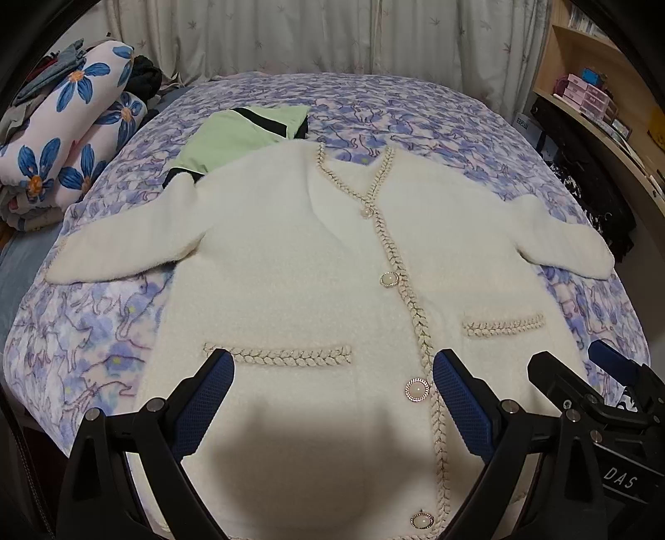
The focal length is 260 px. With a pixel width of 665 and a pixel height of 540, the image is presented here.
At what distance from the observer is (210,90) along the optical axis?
789mm

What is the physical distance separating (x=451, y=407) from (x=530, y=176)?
2.476 ft

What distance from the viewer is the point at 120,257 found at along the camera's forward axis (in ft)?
1.031

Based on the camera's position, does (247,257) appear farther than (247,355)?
Yes

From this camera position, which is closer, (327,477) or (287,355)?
(327,477)

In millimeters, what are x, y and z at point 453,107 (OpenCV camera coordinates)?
(473, -671, 734)

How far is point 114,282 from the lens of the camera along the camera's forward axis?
291 millimetres

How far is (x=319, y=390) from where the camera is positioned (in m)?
0.211

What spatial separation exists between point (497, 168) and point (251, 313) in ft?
2.170

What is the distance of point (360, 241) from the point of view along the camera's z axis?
329mm

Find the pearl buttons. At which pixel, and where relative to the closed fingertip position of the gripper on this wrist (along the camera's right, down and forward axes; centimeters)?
(417, 391), offset (7.7, 6.4, 7.5)

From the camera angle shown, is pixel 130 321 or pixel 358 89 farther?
pixel 358 89

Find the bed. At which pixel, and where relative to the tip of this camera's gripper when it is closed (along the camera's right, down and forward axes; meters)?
[437,108], offset (0.375, -0.646, 0.565)

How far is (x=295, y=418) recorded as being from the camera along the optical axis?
0.651 ft

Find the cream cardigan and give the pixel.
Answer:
[299, 266]

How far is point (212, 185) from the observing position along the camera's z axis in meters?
0.376

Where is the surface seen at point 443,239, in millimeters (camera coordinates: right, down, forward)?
(164, -62, 344)

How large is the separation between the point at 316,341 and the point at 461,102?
115.4 centimetres

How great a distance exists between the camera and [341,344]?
235mm

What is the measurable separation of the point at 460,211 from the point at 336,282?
0.259 meters
